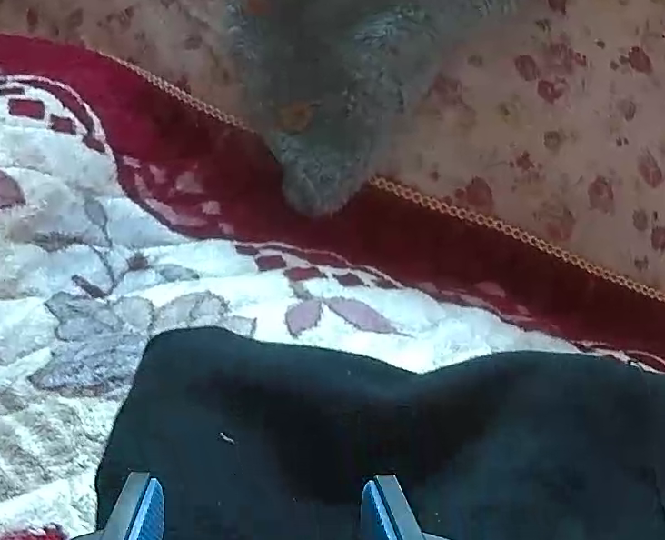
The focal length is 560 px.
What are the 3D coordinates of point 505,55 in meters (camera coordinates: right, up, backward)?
(0.160, 0.199, -0.472)

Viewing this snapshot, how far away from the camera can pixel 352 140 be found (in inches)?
17.71

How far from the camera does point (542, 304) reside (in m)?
0.437

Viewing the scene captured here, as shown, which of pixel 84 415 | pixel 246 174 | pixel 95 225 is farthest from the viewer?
pixel 246 174

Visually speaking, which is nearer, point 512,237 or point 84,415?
point 84,415

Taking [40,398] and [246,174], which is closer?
[40,398]

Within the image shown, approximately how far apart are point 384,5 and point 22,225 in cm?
32.9

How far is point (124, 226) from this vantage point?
400 millimetres

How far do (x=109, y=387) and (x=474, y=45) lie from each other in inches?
16.58

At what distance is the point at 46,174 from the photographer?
1.189 ft

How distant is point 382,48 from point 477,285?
20.4 centimetres

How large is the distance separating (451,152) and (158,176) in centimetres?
24.8

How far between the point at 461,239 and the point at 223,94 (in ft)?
0.804

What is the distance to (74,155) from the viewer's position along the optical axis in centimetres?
39.1

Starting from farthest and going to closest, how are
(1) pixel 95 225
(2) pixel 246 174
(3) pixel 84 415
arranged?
(2) pixel 246 174 → (1) pixel 95 225 → (3) pixel 84 415

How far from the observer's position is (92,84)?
453 mm

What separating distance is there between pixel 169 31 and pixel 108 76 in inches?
3.03

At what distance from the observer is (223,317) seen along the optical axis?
338 mm

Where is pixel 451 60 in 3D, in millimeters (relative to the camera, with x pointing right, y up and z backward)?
(110, 191, -477)

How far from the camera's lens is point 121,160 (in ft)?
1.420

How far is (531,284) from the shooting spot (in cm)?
44.8

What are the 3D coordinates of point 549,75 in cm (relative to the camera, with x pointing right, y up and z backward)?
(19.8, 18.1, -46.4)
